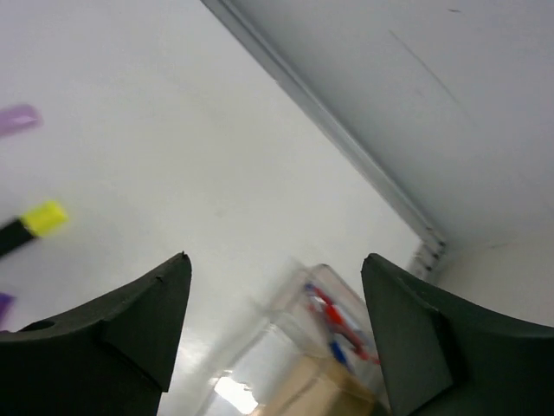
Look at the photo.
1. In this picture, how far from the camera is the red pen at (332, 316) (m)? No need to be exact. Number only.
0.45
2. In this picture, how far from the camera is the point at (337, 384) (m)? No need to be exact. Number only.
0.44
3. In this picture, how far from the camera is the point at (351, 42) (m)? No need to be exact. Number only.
0.48
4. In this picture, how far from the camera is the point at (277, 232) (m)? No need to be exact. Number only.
0.46
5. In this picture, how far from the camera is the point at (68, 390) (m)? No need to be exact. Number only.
0.06
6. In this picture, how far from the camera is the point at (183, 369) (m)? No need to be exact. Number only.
0.37
